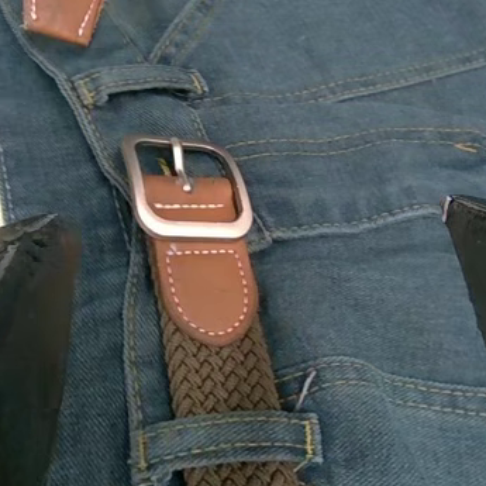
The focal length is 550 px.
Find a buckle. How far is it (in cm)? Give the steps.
Location: (158, 227)
Opposite edges: (132, 186), (246, 189)
Size in pixels = √((246 − 132)² + (189 − 186)²) = 114 px
Physical size ≈ 3.2 cm
Depth = focal length × physical size / size in pixels = 550 × 3.2 / 114 = 15.4 cm
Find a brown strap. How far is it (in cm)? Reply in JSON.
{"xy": [219, 361], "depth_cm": 13.3}
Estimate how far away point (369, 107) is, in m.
0.218
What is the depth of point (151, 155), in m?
0.168
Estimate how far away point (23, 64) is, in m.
0.192
